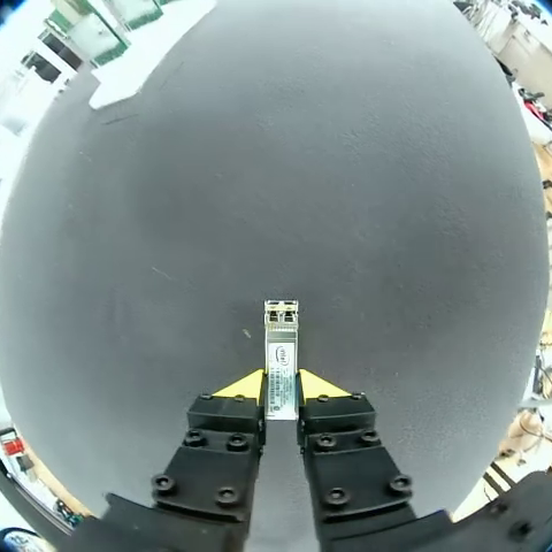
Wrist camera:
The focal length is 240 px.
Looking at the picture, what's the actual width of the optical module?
1.4 centimetres
